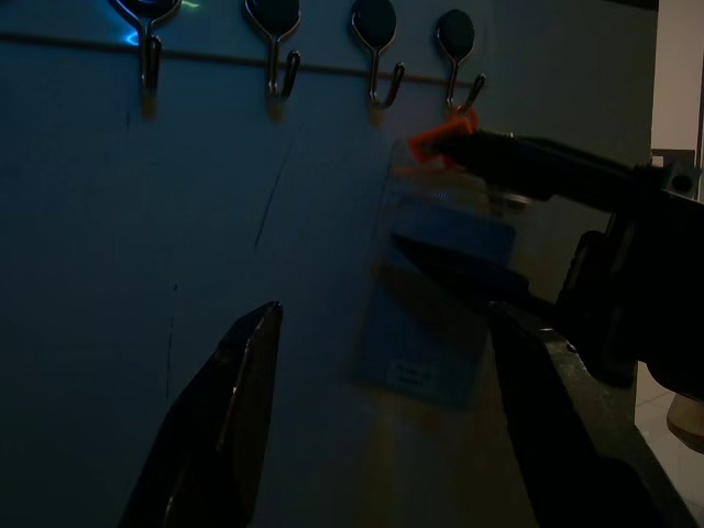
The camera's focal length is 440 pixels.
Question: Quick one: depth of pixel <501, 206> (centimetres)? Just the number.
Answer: 20.5

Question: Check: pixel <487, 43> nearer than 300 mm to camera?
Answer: yes

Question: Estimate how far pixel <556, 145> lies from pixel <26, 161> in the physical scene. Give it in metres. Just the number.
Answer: 0.184

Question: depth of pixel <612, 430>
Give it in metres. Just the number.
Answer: 0.065

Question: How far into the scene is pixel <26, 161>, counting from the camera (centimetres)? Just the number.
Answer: 15.1

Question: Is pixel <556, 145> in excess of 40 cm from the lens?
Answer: no

